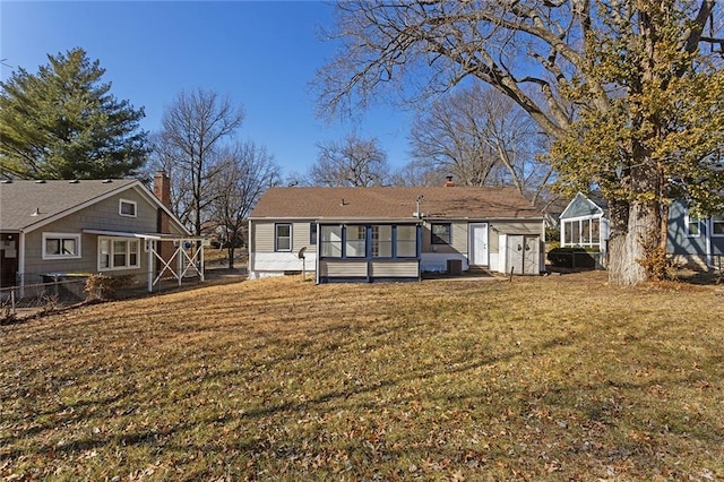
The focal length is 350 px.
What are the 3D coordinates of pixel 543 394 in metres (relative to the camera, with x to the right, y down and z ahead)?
(2.22, 1.87, 4.30)

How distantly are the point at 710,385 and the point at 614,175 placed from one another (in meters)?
7.73

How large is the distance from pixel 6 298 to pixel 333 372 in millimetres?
10474

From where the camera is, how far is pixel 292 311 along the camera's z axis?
8711mm

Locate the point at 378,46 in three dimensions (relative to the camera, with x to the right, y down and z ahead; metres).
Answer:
(0.55, -6.56, 11.91)

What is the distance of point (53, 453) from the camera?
3.39 metres

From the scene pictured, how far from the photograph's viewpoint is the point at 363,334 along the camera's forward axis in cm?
670

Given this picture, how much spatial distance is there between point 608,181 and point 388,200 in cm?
1038

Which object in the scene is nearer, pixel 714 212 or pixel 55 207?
pixel 714 212

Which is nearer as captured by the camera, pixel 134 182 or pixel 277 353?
pixel 277 353

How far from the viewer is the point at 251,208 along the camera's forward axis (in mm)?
29094

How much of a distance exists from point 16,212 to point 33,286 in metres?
4.72

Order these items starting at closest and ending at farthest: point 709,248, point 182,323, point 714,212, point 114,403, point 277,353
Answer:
point 114,403
point 277,353
point 182,323
point 714,212
point 709,248

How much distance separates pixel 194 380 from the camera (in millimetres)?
4918

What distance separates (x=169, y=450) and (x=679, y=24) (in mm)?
13834

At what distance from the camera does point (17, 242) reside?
12281mm

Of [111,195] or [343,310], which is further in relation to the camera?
[111,195]

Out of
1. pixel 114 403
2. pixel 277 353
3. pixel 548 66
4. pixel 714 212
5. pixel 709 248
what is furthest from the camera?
pixel 709 248

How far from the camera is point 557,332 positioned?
6.36m

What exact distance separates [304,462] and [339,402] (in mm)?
1113

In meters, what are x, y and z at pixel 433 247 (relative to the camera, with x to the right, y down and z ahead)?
(3.44, 0.30, 16.88)

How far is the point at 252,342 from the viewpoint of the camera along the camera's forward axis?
6.41m

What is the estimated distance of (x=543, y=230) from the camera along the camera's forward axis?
17.0 meters
